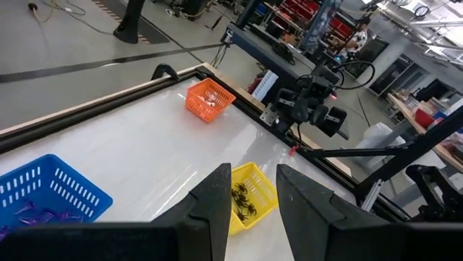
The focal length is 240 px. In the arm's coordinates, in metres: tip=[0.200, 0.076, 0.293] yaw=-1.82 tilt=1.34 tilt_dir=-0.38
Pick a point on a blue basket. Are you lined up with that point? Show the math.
Blue basket: pixel (45, 182)
Going straight down, the gripper lands: below the image
Gap right in the image ~ -0.162 m
Gap up in the image ~ 0.148 m
Image right, in the arm's axes = (cos(yaw), sin(yaw)) = (cos(-1.82), sin(-1.82)) = (-0.247, -0.969)
Image up, in the arm's axes = (-sin(yaw), cos(yaw)) = (0.969, -0.247)
Move = gap right * image right + gap up * image up = -0.162 * (-0.247, -0.969) + 0.148 * (0.969, -0.247) = (0.183, 0.120) m
New position = tip + move = (0.200, 0.076) + (0.183, 0.120) = (0.383, 0.196) m
Length of the move = sqrt(0.183**2 + 0.120**2) = 0.219 m
Lined up (within 0.02 m)? 0.219 >= 0.02, so no
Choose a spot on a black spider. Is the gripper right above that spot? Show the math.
Black spider: pixel (251, 209)
Going straight down, the gripper lands: below the image
Gap right in the image ~ 0.193 m
Gap up in the image ~ 0.242 m
Image right, in the arm's axes = (cos(yaw), sin(yaw)) = (cos(-1.82), sin(-1.82)) = (-0.247, -0.969)
Image up, in the arm's axes = (-sin(yaw), cos(yaw)) = (0.969, -0.247)
Move = gap right * image right + gap up * image up = 0.193 * (-0.247, -0.969) + 0.242 * (0.969, -0.247) = (0.187, -0.247) m
New position = tip + move = (0.200, 0.076) + (0.187, -0.247) = (0.387, -0.171) m
Length of the move = sqrt(0.187**2 + (-0.247)**2) = 0.310 m
Lined up (within 0.02 m)? 0.310 >= 0.02, so no
